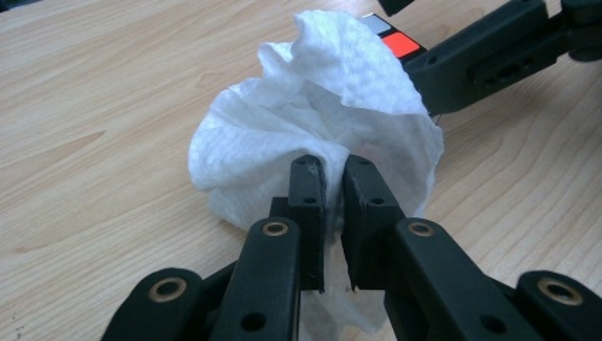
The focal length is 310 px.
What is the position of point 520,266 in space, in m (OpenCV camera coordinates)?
(0.098, 0.043, 0.135)

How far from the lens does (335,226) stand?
0.091 m

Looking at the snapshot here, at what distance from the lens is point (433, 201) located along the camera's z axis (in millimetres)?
154

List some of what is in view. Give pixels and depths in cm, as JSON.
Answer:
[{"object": "white wipe", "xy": [320, 128], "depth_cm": 9.5}]

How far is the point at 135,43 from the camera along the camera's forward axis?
23.5 centimetres

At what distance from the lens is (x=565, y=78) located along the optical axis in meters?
0.202

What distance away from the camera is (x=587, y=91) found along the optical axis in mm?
195

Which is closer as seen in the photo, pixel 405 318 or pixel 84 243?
pixel 405 318

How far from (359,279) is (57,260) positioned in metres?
0.143

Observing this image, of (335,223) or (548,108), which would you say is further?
(548,108)

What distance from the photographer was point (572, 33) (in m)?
0.111

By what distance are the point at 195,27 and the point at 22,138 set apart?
0.141 meters

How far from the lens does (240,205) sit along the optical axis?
11.4 centimetres

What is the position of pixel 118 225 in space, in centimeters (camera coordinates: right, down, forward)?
(-8.9, 2.7, 15.0)

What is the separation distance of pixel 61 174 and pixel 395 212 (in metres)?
0.181

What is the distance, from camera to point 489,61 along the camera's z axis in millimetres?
124

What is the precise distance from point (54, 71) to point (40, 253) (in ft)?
0.472

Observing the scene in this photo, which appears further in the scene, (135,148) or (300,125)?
(135,148)
